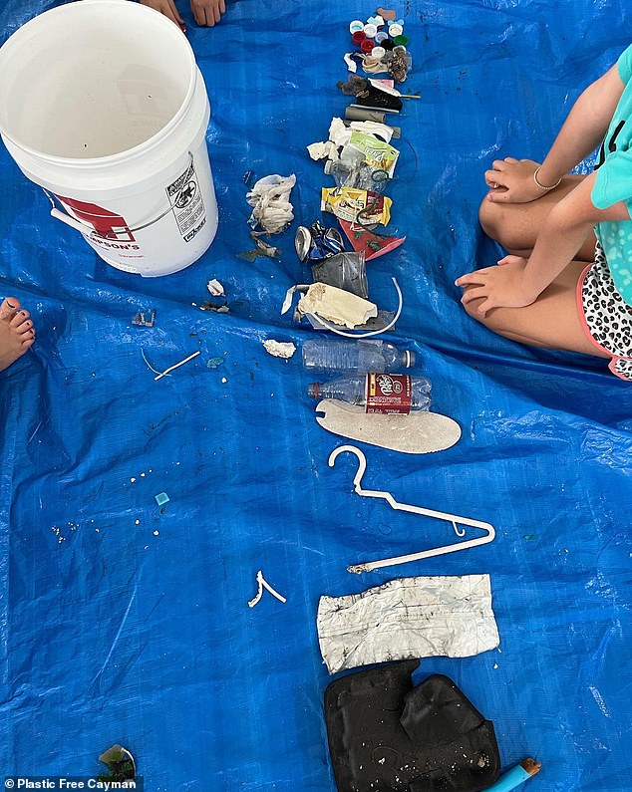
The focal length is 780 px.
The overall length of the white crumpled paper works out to 0.3 m.
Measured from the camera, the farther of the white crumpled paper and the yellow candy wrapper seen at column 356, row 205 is the yellow candy wrapper.
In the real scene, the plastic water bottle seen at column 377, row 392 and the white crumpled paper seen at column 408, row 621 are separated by 0.4 m, point to point.
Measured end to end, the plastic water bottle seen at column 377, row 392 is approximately 0.2 m.
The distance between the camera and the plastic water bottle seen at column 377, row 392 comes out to 1.4 m.
